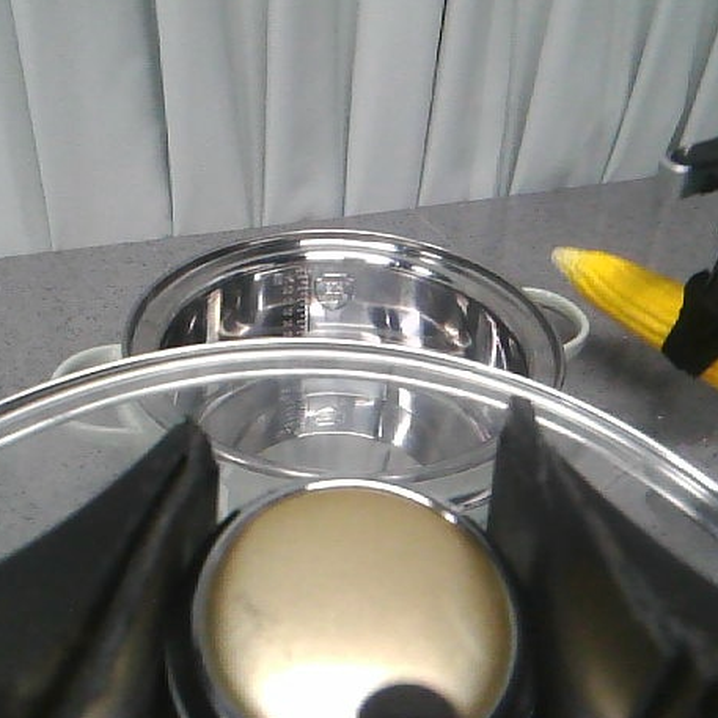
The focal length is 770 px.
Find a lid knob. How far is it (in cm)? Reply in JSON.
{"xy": [362, 615], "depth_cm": 9.0}
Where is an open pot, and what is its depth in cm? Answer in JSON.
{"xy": [338, 293], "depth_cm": 52.5}
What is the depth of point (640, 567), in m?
0.08
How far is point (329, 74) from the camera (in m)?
0.77
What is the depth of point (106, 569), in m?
0.08
